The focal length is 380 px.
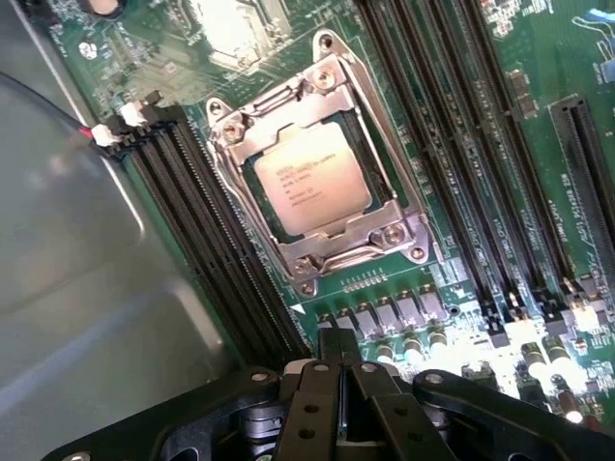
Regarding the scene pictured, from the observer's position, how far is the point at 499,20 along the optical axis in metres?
0.133

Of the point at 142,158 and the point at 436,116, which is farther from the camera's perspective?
the point at 142,158

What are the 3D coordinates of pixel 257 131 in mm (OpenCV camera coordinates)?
(-21, -42, 164)

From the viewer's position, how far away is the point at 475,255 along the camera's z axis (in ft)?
0.516

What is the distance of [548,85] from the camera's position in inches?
5.31

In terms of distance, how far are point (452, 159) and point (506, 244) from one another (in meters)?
0.041

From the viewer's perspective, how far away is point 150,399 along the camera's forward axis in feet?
0.558

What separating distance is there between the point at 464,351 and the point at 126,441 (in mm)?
151

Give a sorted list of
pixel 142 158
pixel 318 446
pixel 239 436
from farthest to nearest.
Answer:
1. pixel 142 158
2. pixel 239 436
3. pixel 318 446

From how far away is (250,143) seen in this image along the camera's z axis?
0.545 ft

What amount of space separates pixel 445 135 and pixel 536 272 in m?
0.067

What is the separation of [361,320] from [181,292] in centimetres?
9.9

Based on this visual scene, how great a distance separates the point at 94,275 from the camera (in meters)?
0.165

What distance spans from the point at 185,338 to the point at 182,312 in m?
0.014

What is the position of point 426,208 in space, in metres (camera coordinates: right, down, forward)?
(0.050, -0.009, 0.159)

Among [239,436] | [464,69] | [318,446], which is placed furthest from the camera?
[464,69]

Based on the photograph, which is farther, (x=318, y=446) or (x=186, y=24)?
(x=186, y=24)

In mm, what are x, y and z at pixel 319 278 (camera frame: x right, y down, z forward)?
(6, 24, 185)

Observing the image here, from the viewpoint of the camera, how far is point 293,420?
79 millimetres

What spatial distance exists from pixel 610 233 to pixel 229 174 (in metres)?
0.156

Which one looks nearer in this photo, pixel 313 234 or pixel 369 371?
pixel 369 371

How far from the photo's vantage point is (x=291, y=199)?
6.61 inches

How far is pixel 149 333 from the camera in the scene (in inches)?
7.14
